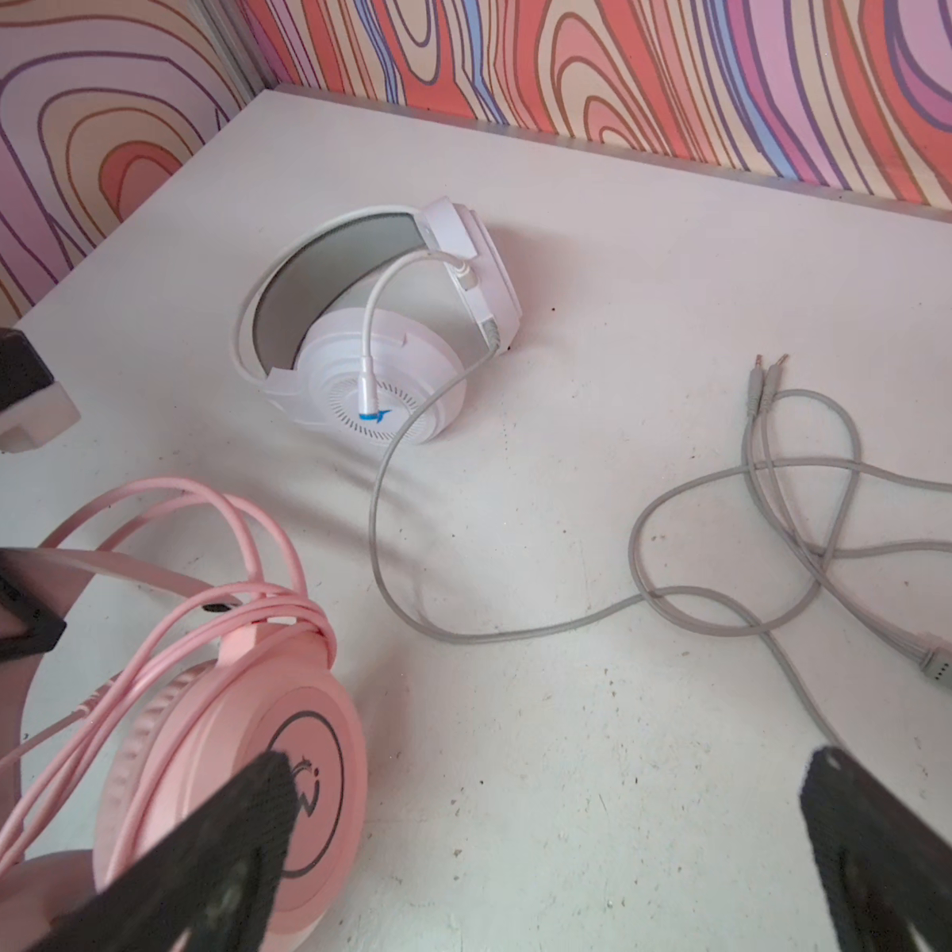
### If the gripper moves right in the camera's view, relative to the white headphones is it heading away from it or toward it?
away from it

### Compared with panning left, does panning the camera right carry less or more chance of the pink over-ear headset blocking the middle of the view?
less

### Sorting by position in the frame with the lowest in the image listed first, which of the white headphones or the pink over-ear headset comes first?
the pink over-ear headset

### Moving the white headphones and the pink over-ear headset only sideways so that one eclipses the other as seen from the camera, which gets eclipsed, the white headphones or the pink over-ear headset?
the white headphones

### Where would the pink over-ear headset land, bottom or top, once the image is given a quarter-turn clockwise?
top

